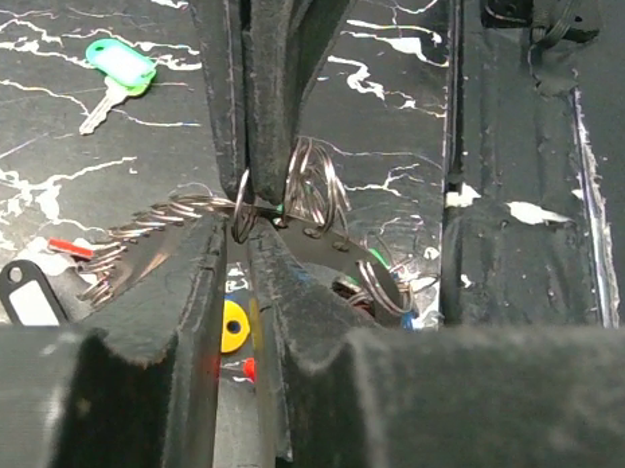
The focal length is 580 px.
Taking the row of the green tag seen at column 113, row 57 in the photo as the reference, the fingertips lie below it.
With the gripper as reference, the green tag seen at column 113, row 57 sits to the left.
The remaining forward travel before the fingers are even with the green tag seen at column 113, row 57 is 0.18 m.
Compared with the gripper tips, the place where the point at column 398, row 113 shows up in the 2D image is higher.
